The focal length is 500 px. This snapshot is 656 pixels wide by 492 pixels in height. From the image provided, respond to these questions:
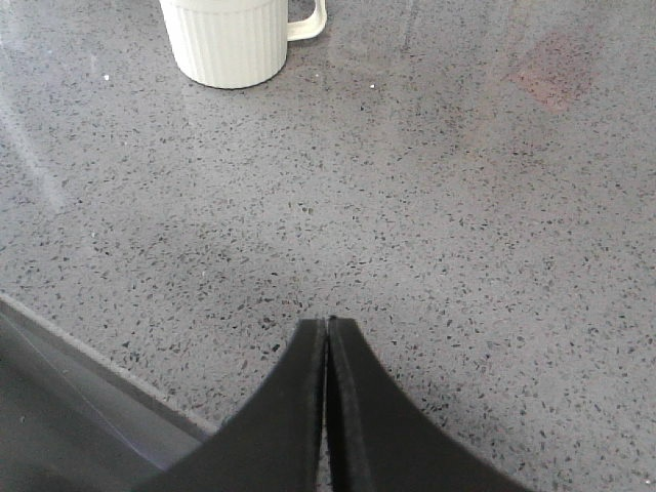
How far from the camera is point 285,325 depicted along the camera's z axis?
0.776 feet

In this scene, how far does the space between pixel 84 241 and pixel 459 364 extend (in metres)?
0.194

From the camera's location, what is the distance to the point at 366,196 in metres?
0.286

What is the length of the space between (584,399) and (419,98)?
0.675 ft

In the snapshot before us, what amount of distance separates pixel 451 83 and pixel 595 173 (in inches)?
4.32

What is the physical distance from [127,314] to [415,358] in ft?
0.443

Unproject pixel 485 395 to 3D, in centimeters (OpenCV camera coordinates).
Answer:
(7.0, 7.0, 22.0)

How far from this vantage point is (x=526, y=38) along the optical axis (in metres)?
0.384

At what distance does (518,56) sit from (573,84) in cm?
4.4

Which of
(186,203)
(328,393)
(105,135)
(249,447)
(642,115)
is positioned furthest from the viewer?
(642,115)

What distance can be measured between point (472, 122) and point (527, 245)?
0.097 meters

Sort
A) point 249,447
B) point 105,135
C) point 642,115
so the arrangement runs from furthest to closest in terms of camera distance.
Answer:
point 642,115, point 105,135, point 249,447

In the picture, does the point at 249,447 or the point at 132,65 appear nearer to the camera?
the point at 249,447

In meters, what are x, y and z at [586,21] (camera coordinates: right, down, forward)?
(0.207, -0.168, 0.402)

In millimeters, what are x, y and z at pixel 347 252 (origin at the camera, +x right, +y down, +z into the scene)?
(12, 10, 262)

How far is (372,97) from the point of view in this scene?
1.103 ft

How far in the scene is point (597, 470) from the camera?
204 millimetres

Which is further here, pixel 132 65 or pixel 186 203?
pixel 132 65

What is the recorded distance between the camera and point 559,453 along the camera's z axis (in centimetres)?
20.7

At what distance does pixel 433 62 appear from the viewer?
0.362 m

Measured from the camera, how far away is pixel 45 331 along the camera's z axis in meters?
0.234

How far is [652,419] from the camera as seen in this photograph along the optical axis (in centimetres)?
21.7

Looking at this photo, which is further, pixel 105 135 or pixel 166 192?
pixel 105 135
